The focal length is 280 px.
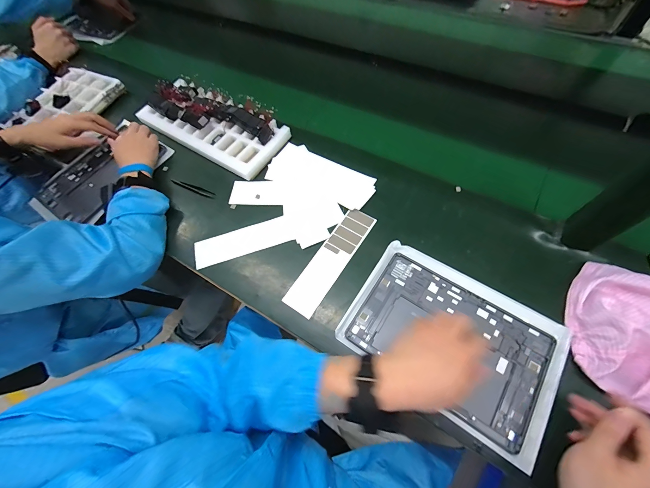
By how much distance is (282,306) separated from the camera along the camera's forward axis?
1.487ft

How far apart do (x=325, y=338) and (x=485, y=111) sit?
29.81 inches

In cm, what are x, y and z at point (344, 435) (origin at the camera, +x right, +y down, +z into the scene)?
(3.8, 37.3, 53.9)

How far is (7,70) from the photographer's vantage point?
2.372 feet

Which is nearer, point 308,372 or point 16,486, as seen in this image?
point 16,486

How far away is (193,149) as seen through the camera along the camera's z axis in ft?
2.063

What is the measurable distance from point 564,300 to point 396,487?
39.6 cm

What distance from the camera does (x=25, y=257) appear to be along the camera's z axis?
0.356 metres

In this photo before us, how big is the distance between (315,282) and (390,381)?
21.4 centimetres

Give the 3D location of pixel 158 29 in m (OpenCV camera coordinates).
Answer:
(-0.599, -0.771, 0.993)

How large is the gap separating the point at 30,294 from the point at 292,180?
0.455 metres

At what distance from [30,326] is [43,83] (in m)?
0.725

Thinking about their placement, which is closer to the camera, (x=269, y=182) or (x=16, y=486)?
(x=16, y=486)

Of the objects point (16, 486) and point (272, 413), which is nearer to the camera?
point (16, 486)

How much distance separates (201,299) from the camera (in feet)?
2.947

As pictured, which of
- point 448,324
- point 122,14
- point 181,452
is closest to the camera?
point 181,452

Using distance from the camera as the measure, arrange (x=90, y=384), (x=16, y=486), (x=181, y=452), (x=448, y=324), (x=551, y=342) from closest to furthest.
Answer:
1. (x=16, y=486)
2. (x=181, y=452)
3. (x=90, y=384)
4. (x=448, y=324)
5. (x=551, y=342)

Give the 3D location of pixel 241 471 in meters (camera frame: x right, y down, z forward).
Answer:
(-0.070, 0.190, 0.230)

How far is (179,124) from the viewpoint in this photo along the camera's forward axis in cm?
64.8

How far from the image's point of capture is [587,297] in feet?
1.308

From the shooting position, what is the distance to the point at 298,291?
46.6 centimetres

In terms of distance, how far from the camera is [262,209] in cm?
54.2

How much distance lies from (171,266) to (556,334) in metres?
0.863
